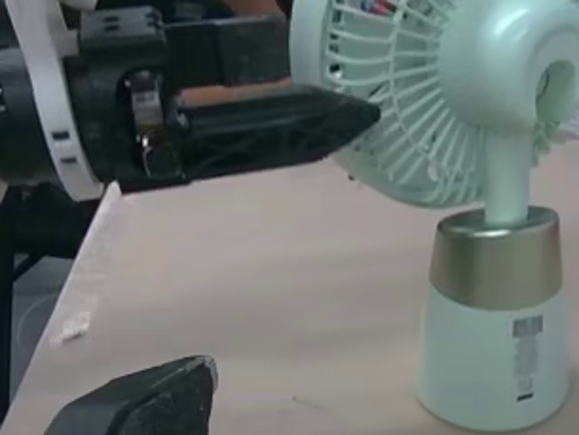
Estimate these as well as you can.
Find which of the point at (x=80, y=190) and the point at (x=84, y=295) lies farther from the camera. point at (x=84, y=295)
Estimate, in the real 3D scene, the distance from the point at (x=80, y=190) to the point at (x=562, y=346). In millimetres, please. 220
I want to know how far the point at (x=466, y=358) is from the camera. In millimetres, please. 333
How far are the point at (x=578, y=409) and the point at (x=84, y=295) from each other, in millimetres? 314
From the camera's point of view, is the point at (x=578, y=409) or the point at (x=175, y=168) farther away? point at (x=578, y=409)
